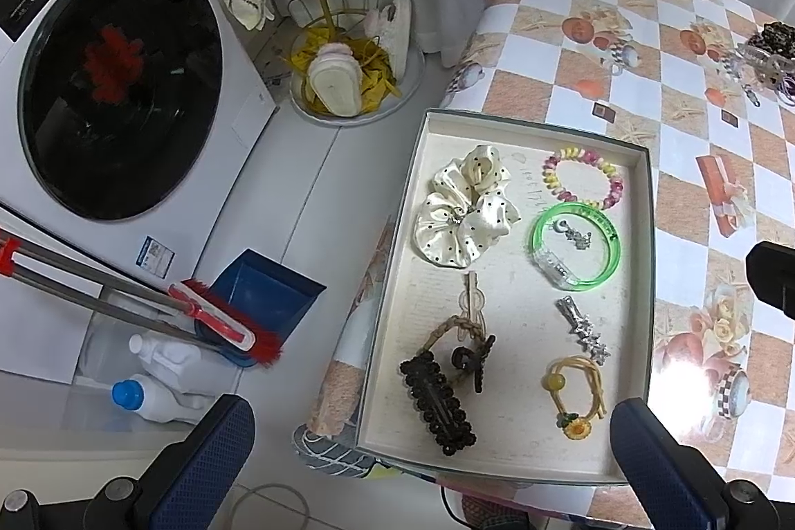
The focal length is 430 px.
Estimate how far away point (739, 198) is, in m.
0.366
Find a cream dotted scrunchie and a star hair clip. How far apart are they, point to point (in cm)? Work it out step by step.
Cream dotted scrunchie: pixel (466, 212), depth ≈ 34.4 cm
Star hair clip: pixel (581, 327), depth ≈ 32.9 cm
Gap across the image ≈ 13.2 cm
Depth gap = 34.4 − 32.9 = 1.5 cm
Total distance = √(gap across the image² + depth gap²) = √(13.2² + 1.5²) = 13.3 cm
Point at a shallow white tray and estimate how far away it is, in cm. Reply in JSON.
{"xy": [639, 288], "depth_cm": 32.9}
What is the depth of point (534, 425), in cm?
31.3
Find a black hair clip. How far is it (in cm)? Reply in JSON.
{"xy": [434, 406], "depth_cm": 31.0}
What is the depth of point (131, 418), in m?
0.643
